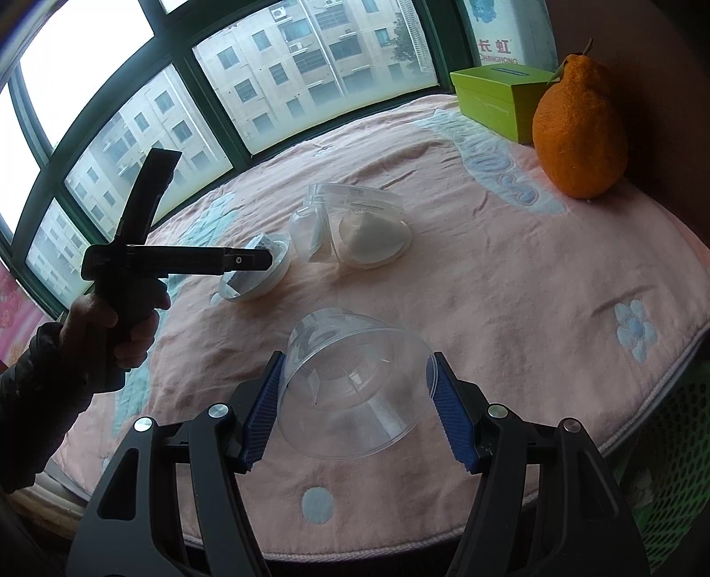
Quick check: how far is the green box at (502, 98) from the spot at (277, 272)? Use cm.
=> 35.6 cm
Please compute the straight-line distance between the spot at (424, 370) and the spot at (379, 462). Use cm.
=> 6.1 cm
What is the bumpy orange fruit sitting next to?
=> The orange fruit is next to a bright green box.
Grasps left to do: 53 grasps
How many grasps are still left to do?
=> There are 53 grasps left to do.
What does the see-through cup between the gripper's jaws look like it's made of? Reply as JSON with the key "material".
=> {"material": "clear plastic"}
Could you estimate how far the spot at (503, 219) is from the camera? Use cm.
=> 21.4 cm
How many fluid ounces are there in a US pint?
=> There are 16 US fluid ounces in a US pint.
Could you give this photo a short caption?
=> Gripper reaching for a cup by the window
